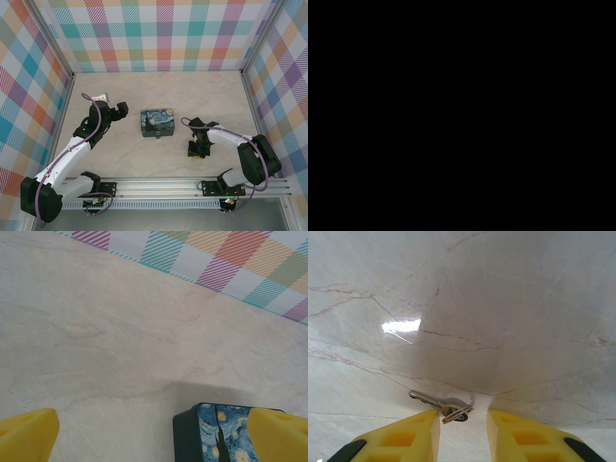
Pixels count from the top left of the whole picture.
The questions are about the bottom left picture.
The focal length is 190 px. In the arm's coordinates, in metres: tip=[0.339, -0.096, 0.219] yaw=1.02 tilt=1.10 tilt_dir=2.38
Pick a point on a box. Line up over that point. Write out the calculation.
Box: pixel (206, 433)
Where the gripper would land: (94, 454)
Offset right in the image ≈ 0.125 m
Offset up in the image ≈ 0.020 m
Image right, in the arm's axes = (cos(yaw), sin(yaw)) = (cos(1.02), sin(1.02)) = (0.523, 0.852)
Image up, in the arm's axes = (-sin(yaw), cos(yaw)) = (-0.852, 0.523)
Move = offset right × image right + offset up × image up = 0.125 × (0.523, 0.852) + 0.020 × (-0.852, 0.523) = (0.048, 0.117) m
Goal = tip + move = (0.339, -0.096) + (0.048, 0.117) = (0.387, 0.021) m
Length of the move = √(0.048² + 0.117²) = 0.126 m
Lined up before the move (within 0.02 m)? 0.126 ≥ 0.02, so no
